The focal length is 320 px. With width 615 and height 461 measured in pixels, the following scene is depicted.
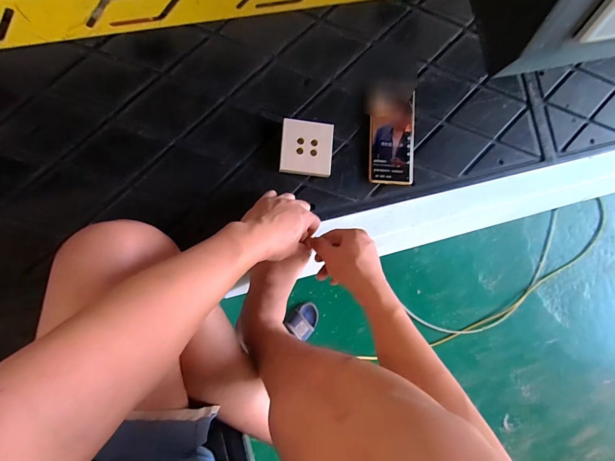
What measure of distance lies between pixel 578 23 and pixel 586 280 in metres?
1.863

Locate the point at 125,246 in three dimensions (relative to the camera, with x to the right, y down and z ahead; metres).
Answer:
(-0.189, 0.016, 0.333)

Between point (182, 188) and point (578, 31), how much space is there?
472 mm

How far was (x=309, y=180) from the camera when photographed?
52.4 centimetres

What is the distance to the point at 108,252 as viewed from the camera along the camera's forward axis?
321mm

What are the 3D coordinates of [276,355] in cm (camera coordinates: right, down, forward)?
(-3.9, 15.7, 40.1)

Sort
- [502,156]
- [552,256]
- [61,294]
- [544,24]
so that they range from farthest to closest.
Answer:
[552,256] → [502,156] → [61,294] → [544,24]

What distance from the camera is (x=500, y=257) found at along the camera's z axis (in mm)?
1531

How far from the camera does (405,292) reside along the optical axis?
4.697 ft

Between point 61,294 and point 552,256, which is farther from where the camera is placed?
point 552,256

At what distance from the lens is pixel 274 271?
0.492m

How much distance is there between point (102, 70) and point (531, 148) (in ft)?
2.407

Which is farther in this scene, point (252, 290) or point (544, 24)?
point (252, 290)

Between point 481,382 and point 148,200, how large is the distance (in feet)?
5.342

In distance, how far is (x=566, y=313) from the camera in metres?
1.561

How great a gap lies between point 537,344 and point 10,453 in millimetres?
1891

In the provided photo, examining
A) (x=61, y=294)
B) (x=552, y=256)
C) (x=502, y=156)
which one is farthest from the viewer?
(x=552, y=256)

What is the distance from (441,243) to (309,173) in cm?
115.7

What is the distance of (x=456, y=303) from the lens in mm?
1491

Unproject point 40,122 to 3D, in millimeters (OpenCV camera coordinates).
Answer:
(-392, -159, 470)

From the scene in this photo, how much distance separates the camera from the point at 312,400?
273 millimetres

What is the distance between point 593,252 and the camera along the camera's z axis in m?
1.597

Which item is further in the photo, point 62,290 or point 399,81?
point 399,81
